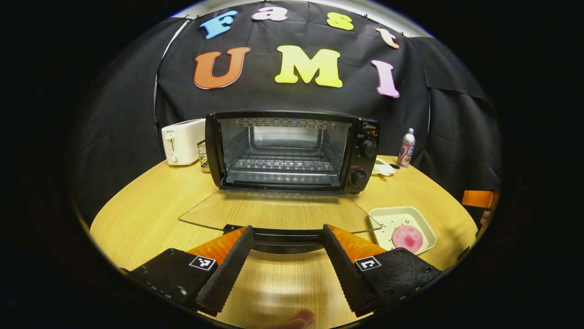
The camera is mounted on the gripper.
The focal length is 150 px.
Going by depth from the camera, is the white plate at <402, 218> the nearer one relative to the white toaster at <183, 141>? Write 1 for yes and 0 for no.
1
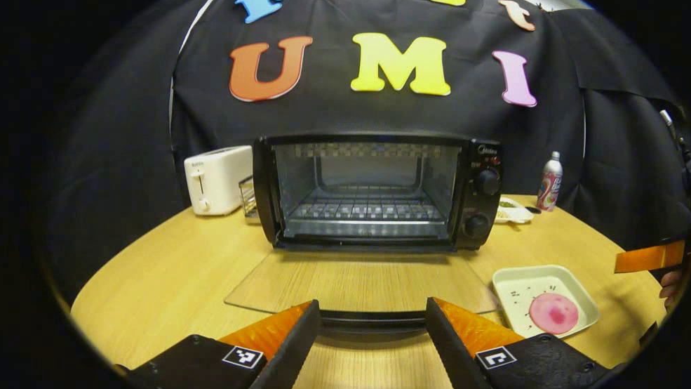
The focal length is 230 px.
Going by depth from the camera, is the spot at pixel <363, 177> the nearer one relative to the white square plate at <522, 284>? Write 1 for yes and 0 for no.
0
